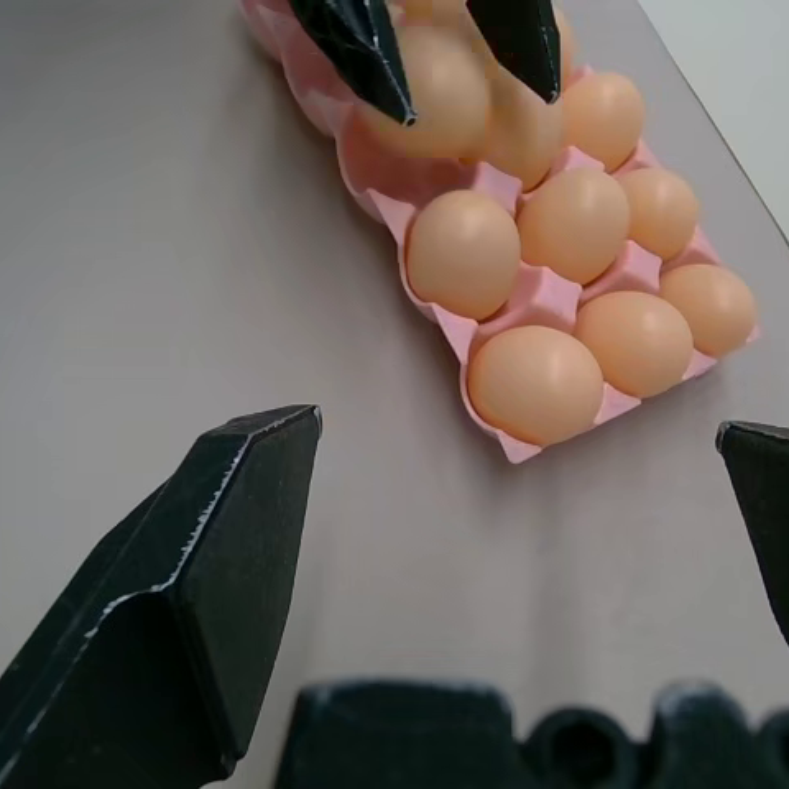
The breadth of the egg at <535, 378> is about 4.2 centimeters.
